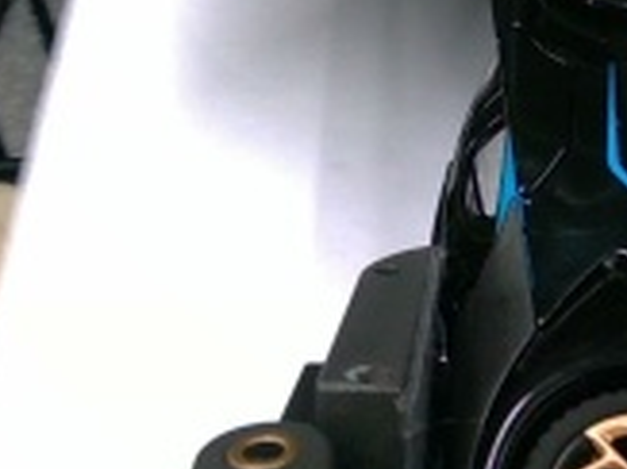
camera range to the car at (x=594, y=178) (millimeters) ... 86
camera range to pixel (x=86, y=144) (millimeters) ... 196
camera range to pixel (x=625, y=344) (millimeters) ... 76
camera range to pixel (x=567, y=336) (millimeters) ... 78
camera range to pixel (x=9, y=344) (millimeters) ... 171
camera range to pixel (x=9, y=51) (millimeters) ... 1275
